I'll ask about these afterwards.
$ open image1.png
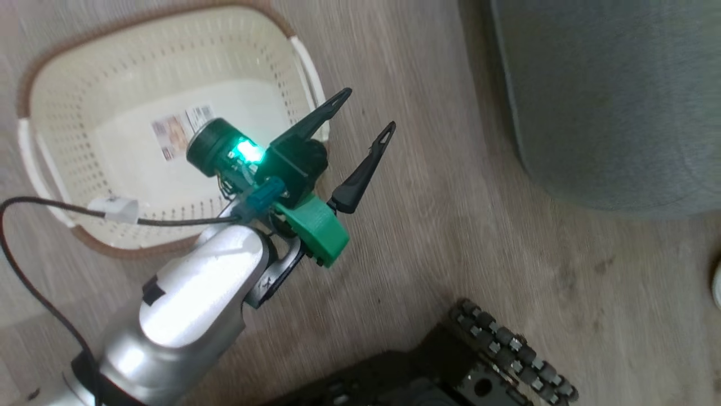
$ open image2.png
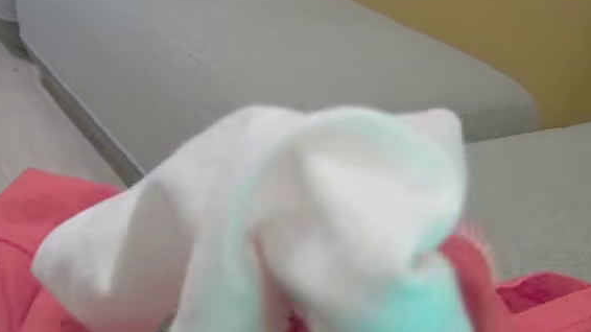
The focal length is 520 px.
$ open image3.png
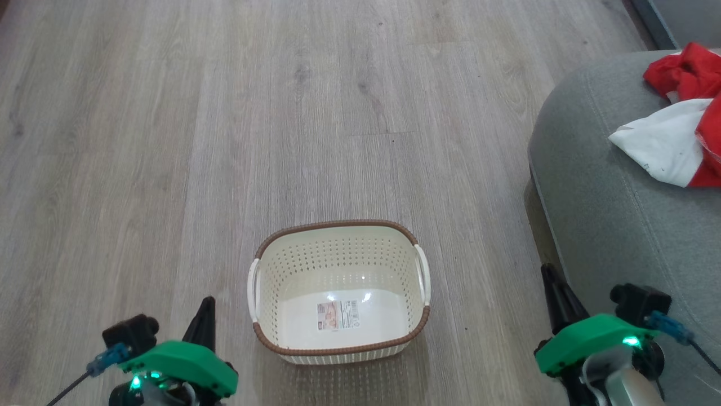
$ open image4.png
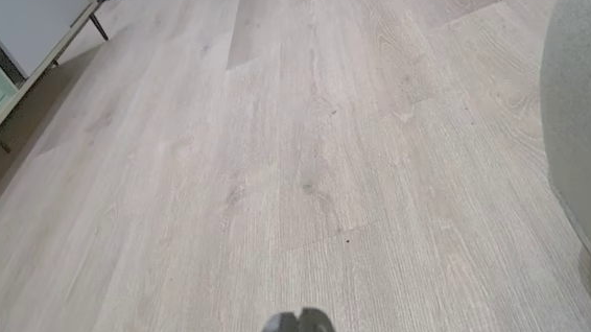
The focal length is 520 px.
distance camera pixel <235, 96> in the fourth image 1.524 metres
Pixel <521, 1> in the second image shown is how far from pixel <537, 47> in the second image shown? 0.085 metres
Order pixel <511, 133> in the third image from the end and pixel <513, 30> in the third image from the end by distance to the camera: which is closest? pixel <511, 133> in the third image from the end
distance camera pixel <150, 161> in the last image 1.419 metres
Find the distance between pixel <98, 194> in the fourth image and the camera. 1.395 metres
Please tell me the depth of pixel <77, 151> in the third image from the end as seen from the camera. 1.173 metres
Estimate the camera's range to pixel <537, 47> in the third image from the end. 0.913 metres
